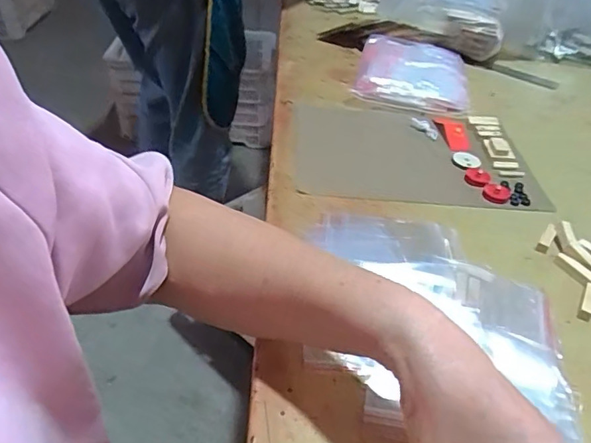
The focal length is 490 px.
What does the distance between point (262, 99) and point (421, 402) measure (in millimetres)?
2198

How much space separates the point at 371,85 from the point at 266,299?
525mm

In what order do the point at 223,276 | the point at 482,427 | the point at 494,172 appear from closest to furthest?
the point at 482,427 < the point at 223,276 < the point at 494,172

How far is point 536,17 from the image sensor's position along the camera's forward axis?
1217 millimetres

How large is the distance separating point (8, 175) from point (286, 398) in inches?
8.78

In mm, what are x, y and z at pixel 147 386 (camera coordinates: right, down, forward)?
(-362, 408, 1185)

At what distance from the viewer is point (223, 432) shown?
113.3 cm

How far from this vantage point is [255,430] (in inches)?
12.51

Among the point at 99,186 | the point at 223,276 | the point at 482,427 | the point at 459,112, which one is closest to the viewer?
the point at 482,427

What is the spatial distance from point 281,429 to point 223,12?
0.967 m

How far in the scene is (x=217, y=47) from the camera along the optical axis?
1.135m

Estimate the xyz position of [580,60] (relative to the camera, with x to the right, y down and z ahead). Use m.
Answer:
(0.572, -0.322, 1.003)

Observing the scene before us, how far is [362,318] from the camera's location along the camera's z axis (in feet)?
0.850

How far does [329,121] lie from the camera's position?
2.413ft

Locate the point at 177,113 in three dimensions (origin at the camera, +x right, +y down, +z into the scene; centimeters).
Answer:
(-26.3, -24.0, 112.6)

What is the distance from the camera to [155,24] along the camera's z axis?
3.390 feet

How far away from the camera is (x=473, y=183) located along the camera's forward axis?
23.50 inches

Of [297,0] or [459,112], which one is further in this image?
[297,0]

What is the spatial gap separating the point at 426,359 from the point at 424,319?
0.070ft

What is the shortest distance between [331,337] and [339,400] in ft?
0.244

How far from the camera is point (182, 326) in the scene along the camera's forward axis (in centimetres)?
138.1

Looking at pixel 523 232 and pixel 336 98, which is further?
pixel 336 98

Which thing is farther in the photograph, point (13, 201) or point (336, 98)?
point (336, 98)
